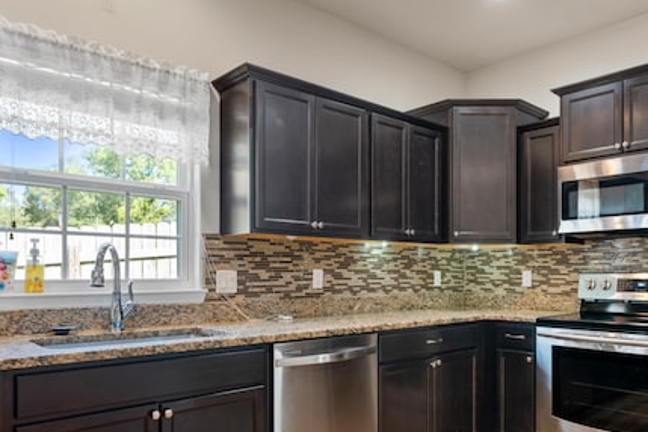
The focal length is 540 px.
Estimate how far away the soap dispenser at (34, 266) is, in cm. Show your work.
Edge pixels: (35, 238), (33, 293)
True size ≈ 24.1 cm
Size in pixels = √((35 − 33)² + (293 − 238)²) = 55 px
Depth = focal length × true size / size in pixels = 540 × 24.1 / 55 = 236.6 cm
